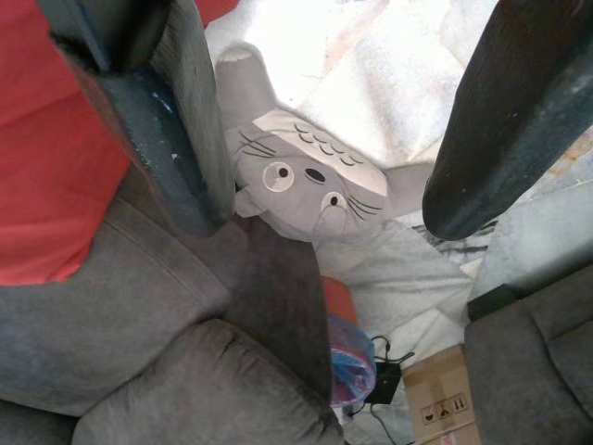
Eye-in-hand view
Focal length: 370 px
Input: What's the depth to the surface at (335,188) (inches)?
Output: Approximately 28.9 inches.
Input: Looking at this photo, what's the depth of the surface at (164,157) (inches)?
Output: Its depth is about 2.4 inches.
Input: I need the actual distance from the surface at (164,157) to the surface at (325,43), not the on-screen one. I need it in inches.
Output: My estimate is 27.7 inches.
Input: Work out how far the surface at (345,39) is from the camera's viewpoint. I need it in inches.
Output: The surface at (345,39) sits about 26.4 inches away.
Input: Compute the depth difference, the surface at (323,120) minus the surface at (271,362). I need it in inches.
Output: Close to 10.8 inches.
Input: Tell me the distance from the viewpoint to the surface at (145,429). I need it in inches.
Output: Roughly 20.8 inches.
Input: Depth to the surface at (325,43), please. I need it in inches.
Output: 26.6 inches from the camera.
